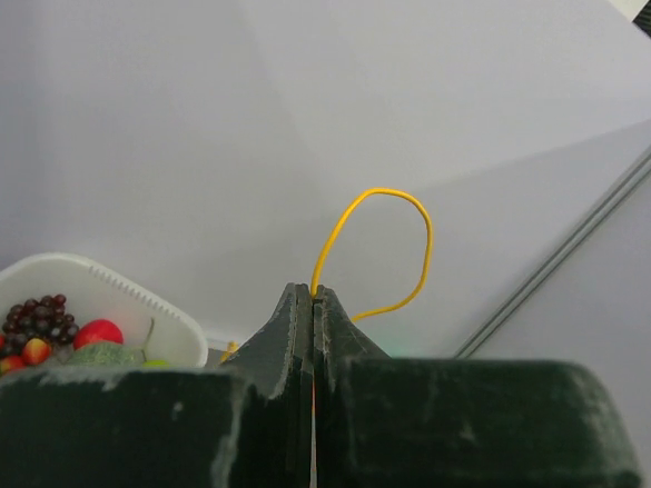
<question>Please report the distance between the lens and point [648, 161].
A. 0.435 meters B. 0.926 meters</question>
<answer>B.</answer>
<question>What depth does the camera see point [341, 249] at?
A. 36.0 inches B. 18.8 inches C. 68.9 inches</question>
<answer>A.</answer>
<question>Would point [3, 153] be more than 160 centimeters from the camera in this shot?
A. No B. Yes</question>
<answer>A.</answer>
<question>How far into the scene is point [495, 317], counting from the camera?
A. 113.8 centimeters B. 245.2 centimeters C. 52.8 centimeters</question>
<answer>A.</answer>
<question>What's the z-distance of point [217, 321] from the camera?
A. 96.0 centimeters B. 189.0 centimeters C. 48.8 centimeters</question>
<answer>A.</answer>
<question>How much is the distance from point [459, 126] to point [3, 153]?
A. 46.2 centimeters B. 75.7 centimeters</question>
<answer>B.</answer>
